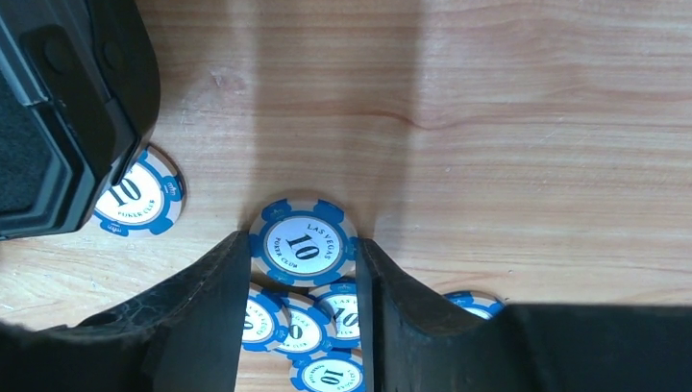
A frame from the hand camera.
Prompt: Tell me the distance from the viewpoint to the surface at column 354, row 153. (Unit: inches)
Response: 5.1 in

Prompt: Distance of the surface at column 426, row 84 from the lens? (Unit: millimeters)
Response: 118 mm

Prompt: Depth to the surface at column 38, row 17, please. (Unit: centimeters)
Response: 6.4 cm

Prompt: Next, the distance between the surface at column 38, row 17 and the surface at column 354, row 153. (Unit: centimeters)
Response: 8.6 cm

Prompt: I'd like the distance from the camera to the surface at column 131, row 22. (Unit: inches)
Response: 3.6 in

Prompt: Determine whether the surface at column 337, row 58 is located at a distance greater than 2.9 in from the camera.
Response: yes

